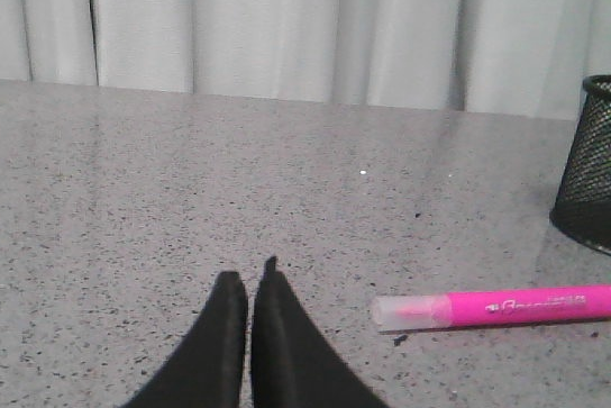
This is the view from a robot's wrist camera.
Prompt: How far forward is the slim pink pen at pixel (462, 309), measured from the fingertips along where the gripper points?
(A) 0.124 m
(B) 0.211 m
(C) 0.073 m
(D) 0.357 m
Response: A

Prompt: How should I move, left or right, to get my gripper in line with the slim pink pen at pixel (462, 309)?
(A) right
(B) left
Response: A

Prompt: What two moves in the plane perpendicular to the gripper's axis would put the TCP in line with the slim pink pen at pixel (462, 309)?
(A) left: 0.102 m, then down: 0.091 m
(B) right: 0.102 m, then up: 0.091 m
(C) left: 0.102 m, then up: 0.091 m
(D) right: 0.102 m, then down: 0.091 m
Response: D

